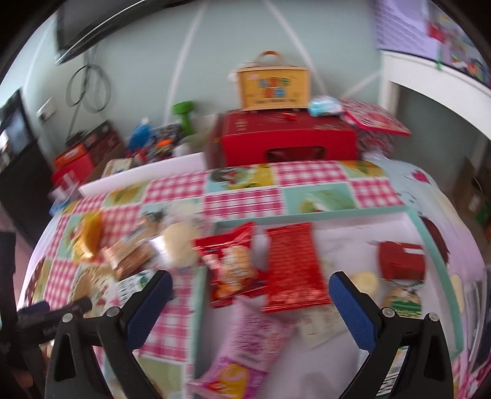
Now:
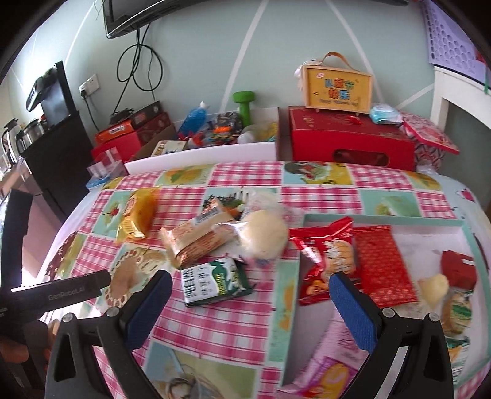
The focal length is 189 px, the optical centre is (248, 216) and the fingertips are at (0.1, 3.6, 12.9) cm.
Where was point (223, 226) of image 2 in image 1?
[146, 241]
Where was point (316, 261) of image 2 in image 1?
[214, 267]
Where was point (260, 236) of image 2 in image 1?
[174, 247]
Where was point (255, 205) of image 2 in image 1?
[176, 218]
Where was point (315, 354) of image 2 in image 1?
[216, 354]
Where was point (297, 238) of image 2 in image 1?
[201, 247]
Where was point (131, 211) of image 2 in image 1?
[81, 235]
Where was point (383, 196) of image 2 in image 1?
[309, 191]
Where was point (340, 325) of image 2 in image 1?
[236, 328]
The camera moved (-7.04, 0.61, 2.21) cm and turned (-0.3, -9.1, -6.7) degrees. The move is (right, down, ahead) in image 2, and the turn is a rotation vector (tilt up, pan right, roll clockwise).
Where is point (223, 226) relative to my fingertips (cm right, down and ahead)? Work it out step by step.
In image 1: (146, 241)
Lens distortion: too large to triangulate
Depth by eye ≈ 22.0 cm
Right of the camera = (x − centre x) × depth / focal length = (223 − 248) × 22.0 / 189 = -2.9 cm
Down from the camera = (y − centre y) × depth / focal length = (226 − 216) × 22.0 / 189 = 1.2 cm
From the fingertips = (right, down, depth) − fingertips = (-2.9, 1.2, 22.0) − (0.1, 3.6, 12.9) = (-3.0, -2.4, 9.1) cm
Between the fingers? no
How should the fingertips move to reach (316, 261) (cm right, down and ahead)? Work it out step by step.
In image 1: (214, 267)
Lens distortion: too large to triangulate
Depth by eye ≈ 15.6 cm
Right of the camera ≈ 6.0 cm
Down from the camera ≈ 4.0 cm
From the fingertips = (right, down, depth) − fingertips = (6.0, 4.0, 15.6) − (0.1, 3.6, 12.9) = (5.9, 0.4, 2.7) cm
Between the fingers? no
